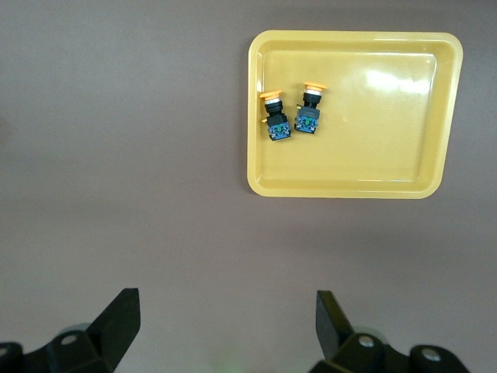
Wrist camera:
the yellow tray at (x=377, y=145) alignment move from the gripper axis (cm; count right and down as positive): 23.6, -9.1
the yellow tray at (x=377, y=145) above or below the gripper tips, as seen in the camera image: above
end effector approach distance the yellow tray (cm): 37.2
